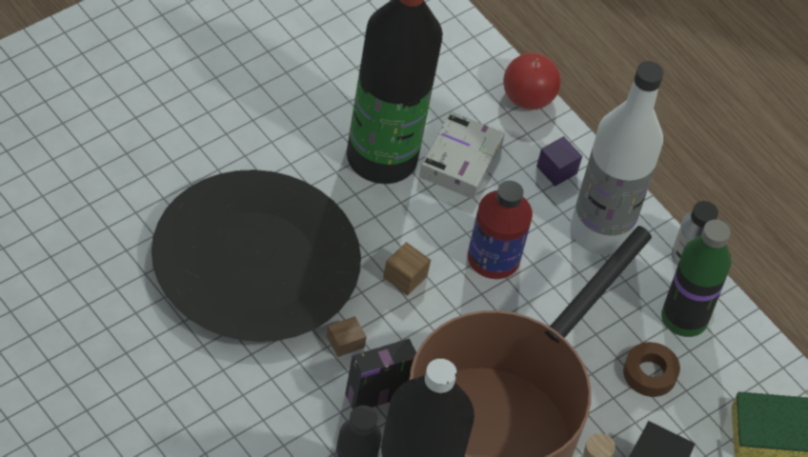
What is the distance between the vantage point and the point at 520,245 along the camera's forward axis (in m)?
2.926

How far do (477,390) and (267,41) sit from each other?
559mm

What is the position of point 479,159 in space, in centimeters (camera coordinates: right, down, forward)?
(9.1, -8.3, 303.6)

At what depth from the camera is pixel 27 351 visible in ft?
9.299

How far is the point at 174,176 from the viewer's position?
3001 mm

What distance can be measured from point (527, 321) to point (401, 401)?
0.965 ft

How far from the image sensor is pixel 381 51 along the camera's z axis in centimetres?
284.4

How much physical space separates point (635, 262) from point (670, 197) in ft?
2.809

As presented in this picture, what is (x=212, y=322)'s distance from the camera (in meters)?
2.868

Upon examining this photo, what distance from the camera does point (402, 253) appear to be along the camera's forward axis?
9.605 feet

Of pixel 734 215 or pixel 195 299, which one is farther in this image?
pixel 734 215

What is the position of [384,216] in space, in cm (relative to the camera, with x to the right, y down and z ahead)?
(-2.3, -1.4, 300.2)

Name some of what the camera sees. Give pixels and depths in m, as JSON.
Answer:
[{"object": "block", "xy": [407, 268], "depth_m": 2.916}, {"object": "box", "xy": [379, 373], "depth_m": 2.786}]

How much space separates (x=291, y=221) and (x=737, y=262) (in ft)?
3.396

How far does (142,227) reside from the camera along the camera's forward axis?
9.686 ft

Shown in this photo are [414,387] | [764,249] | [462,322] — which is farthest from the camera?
[764,249]

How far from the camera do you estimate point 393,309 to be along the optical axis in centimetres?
292.6

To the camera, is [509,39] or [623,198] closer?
[623,198]
